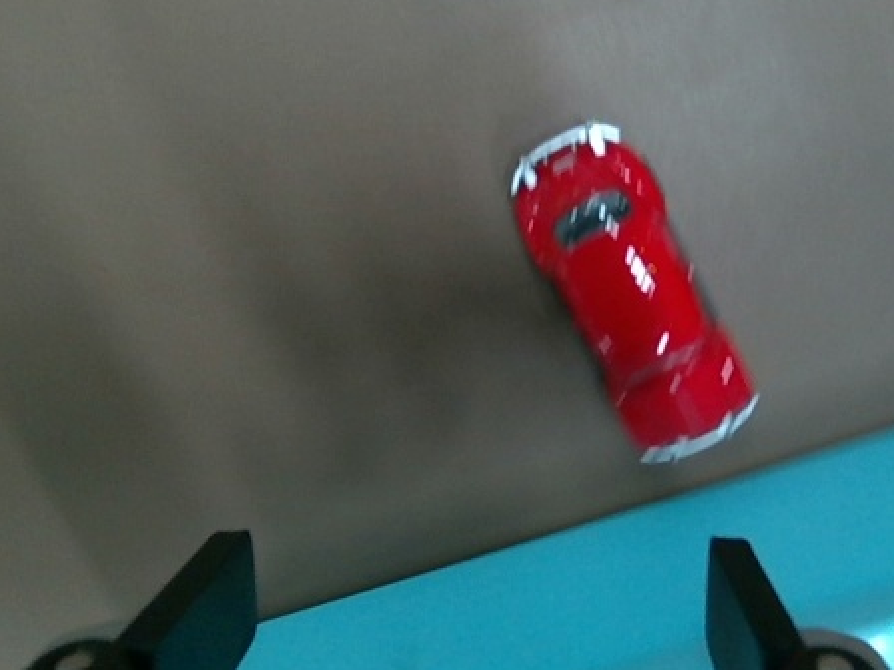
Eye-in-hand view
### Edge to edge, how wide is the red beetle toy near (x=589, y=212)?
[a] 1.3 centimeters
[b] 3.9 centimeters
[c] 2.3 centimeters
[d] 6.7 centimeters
[b]

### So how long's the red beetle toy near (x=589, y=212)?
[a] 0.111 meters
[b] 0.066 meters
[a]

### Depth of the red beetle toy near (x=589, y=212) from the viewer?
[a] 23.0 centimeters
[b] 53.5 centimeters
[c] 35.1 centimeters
[a]

